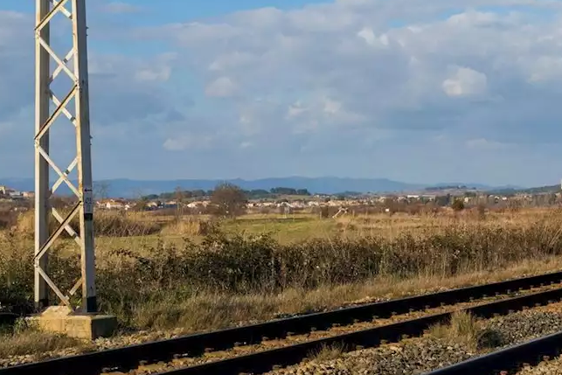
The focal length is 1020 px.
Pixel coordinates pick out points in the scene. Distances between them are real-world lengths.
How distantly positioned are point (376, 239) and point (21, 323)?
38.4 feet

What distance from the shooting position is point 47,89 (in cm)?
1402

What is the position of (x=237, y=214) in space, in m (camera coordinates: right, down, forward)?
(-2.18, 1.37, 52.05)

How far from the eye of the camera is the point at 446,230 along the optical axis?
2753cm

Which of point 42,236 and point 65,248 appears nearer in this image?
point 42,236

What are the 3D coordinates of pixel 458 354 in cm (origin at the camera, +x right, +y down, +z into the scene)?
(194, 183, 1112)

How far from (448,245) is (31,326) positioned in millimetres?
13648

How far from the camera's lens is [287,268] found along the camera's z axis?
2066 centimetres

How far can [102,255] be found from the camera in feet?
63.5

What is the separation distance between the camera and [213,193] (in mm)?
51920

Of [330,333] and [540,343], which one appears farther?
[330,333]

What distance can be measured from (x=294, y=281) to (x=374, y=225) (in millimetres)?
19793

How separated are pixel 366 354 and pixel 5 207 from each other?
1177 inches

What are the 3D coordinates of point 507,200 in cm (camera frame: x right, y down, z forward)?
(1609, 94, 7190)

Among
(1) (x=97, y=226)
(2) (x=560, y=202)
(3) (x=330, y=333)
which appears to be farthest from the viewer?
(2) (x=560, y=202)

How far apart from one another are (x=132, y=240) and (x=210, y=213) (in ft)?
42.7

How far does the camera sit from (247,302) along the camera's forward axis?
652 inches

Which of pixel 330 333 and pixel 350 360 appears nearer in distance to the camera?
pixel 350 360

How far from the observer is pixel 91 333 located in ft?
42.5

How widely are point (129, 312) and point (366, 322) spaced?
346 centimetres

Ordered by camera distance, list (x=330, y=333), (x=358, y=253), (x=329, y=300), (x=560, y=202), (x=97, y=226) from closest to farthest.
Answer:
(x=330, y=333)
(x=329, y=300)
(x=358, y=253)
(x=97, y=226)
(x=560, y=202)

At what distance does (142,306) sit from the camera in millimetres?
15506

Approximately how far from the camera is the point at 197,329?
544 inches
